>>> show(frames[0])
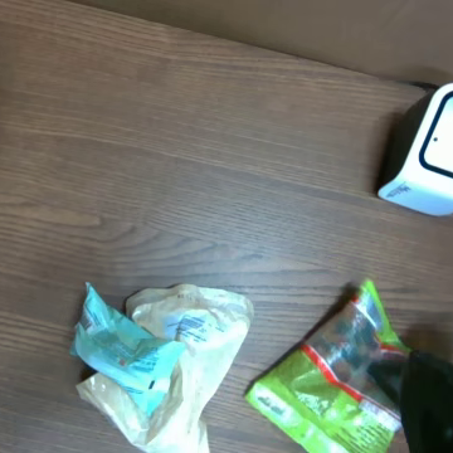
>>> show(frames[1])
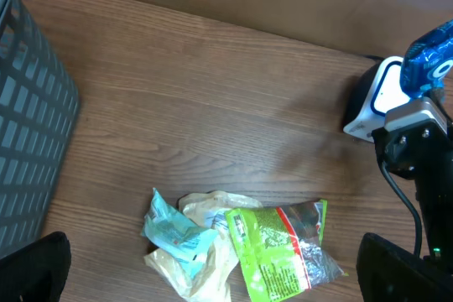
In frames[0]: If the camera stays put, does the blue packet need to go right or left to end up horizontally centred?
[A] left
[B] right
[B] right

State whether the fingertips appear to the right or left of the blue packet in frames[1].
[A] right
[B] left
[B] left

